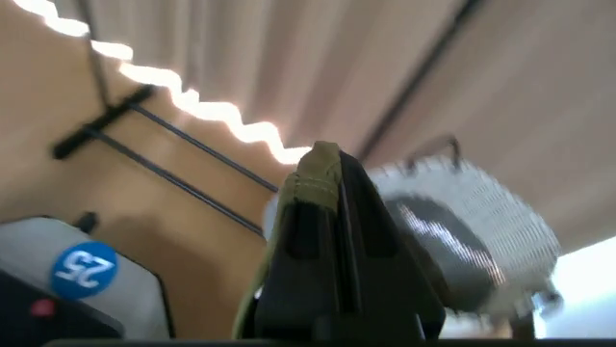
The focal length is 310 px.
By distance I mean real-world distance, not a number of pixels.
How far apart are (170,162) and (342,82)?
571mm

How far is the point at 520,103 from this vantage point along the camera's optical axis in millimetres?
757

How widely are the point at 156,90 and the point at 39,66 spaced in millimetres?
363

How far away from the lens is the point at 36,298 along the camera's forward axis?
1.618ft

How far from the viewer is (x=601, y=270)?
0.832 m

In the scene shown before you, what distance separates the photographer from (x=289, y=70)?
89.0 centimetres

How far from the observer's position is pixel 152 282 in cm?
59.6

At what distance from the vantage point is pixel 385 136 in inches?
37.48

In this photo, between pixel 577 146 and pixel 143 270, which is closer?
pixel 143 270

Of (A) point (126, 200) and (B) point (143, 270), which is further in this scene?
(A) point (126, 200)

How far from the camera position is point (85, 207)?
83.7cm

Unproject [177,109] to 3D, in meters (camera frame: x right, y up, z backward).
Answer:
(-0.445, 0.229, -1.075)

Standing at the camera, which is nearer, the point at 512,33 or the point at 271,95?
the point at 512,33

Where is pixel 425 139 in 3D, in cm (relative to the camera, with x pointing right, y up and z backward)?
(34.6, 10.7, -91.3)

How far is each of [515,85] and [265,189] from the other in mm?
730

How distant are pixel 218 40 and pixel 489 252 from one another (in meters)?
0.902

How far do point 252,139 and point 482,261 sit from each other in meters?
0.781

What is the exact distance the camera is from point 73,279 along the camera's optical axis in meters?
0.529

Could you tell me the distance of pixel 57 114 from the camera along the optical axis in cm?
94.1

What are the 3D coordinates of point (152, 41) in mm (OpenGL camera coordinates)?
(-468, 406, -942)

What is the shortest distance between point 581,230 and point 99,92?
1.557 m
